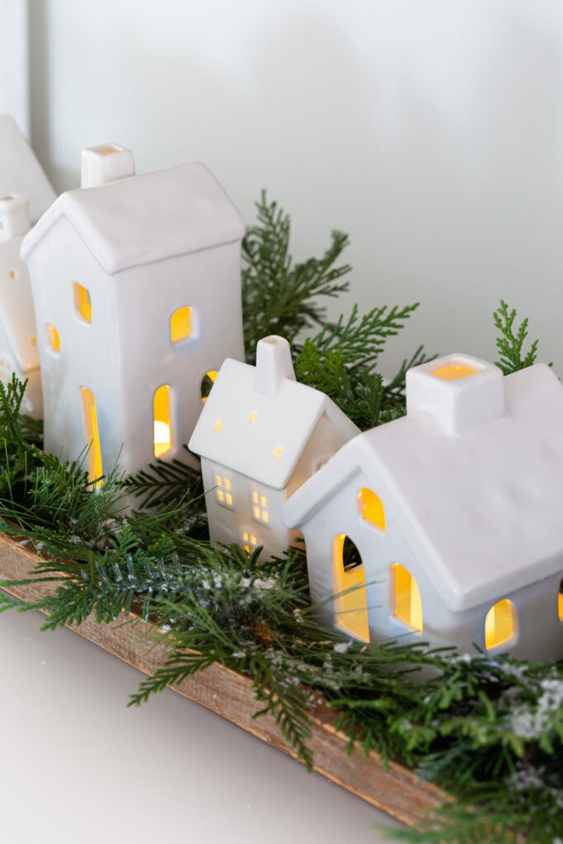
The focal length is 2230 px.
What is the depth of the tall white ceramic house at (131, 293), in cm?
141.0
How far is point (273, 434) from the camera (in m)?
1.333
